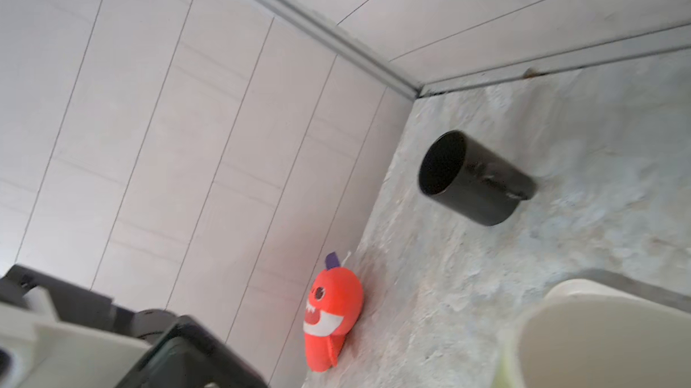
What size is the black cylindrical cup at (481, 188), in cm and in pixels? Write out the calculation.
Actual size ≈ 12.8 cm
Endpoints: (425, 152), (514, 210)
Size in pixels = √((514 − 425)² + (210 − 152)²) = 106 px
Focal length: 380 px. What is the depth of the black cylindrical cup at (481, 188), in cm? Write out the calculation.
Distance from the camera = focal length × actual size ÷ size in pixels = 380 × 12.8 ÷ 106 = 45.9 cm
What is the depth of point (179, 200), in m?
0.719
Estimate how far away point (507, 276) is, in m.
0.450
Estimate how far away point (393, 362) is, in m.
0.576
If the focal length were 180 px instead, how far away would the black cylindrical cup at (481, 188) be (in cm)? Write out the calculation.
Distance from the camera = focal length × actual size ÷ size in pixels = 180 × 12.8 ÷ 106 = 21.7 cm
